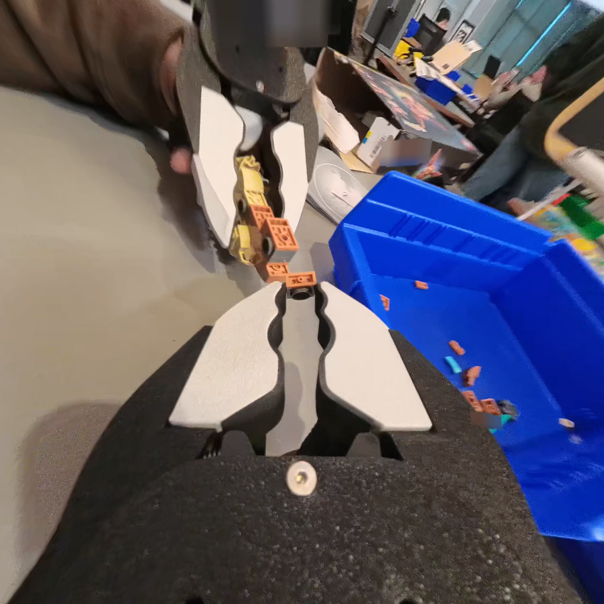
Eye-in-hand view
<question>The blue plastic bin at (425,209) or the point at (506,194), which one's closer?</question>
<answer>blue plastic bin at (425,209)</answer>
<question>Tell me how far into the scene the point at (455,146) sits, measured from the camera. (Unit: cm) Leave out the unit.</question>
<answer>47.1</answer>
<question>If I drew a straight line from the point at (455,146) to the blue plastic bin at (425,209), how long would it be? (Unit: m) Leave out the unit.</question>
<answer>0.367</answer>
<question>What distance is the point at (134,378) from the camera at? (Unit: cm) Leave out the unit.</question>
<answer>14.3</answer>
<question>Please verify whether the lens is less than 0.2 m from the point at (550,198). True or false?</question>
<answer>false</answer>
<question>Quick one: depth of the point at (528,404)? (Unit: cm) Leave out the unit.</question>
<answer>27.4</answer>
